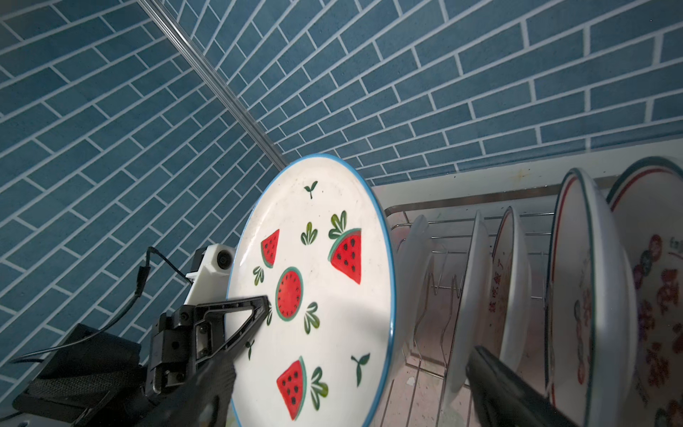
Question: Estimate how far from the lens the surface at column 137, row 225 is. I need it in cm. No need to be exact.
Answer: 59 centimetres.

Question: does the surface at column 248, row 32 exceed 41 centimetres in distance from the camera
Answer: Yes.

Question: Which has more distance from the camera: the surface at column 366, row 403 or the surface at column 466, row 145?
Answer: The surface at column 466, row 145.

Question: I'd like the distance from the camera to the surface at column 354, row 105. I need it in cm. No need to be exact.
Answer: 57 centimetres.

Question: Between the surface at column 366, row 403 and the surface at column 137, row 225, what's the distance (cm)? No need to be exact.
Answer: 72 centimetres.

